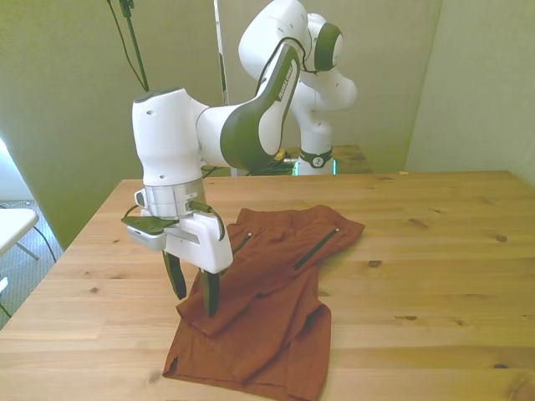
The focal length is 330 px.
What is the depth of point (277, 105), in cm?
51.1
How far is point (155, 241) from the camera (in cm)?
56.6
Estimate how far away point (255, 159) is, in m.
0.477
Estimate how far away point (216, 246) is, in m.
0.454
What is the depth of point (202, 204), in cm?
49.9
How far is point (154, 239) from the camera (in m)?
0.569
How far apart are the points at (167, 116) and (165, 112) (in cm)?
0.6
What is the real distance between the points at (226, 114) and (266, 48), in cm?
16.6
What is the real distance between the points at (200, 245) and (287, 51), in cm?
35.5
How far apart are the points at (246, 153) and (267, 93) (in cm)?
10.3
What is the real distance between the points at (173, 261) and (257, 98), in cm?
30.6
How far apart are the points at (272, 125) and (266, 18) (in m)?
0.254
